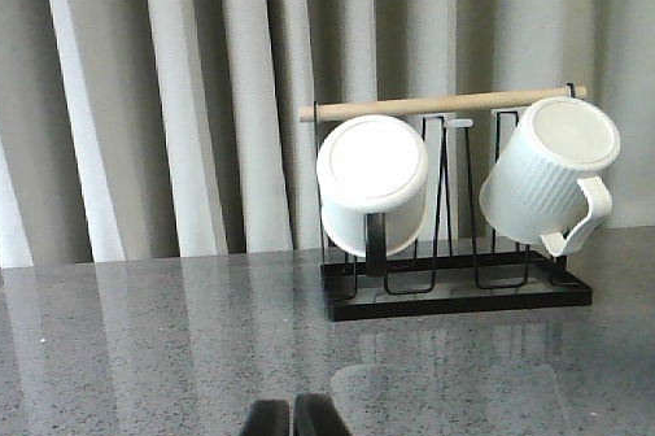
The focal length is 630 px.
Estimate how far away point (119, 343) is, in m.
0.528
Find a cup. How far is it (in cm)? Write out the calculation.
Pixel: (564, 140)
Edge pixels: (506, 146), (611, 206)
Size in pixels = sqrt((611 - 506)^2 + (206 - 146)^2) = 121 px
Real size ≈ 9.0 cm
Depth = focal length * real size / size in pixels = 630 * 9.0 / 121 = 46.9 cm
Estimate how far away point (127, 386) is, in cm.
45.3
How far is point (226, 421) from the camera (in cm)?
39.7
